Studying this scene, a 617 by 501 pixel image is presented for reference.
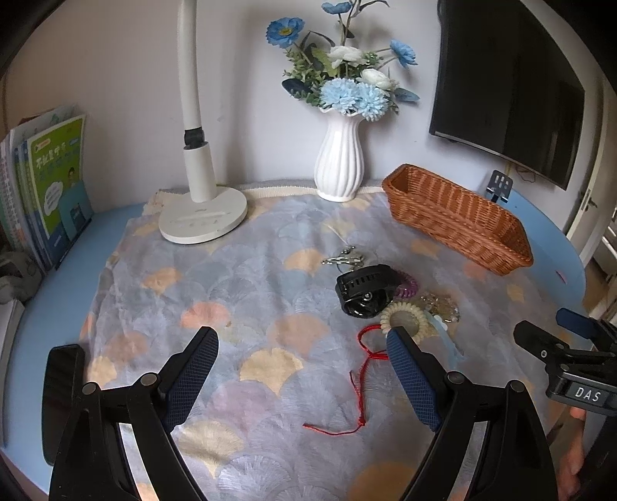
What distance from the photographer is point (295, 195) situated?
0.431 meters

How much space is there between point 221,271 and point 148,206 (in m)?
0.248

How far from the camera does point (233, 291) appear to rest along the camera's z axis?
0.269m

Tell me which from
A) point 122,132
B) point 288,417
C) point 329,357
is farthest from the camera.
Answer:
point 122,132

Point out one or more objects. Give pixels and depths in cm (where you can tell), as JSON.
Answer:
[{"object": "white desk lamp", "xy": [203, 216], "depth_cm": 35.6}, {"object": "red string bracelet", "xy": [358, 392]}]

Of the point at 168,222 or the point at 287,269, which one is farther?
the point at 168,222

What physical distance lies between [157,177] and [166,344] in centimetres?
38.1

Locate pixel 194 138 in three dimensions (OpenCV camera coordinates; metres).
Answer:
(-0.174, -0.200, 0.313)

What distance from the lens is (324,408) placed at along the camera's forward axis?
0.581ft

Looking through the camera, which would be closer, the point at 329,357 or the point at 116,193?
the point at 329,357

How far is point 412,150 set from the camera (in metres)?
0.487

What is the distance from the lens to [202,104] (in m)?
0.346

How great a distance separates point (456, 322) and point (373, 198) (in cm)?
29.3

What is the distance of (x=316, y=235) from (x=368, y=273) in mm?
155

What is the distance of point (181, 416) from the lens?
0.204 ft

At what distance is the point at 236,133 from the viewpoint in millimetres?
405

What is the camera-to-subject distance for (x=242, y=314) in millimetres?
247

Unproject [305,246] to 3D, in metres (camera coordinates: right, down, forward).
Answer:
(0.002, -0.024, 0.333)
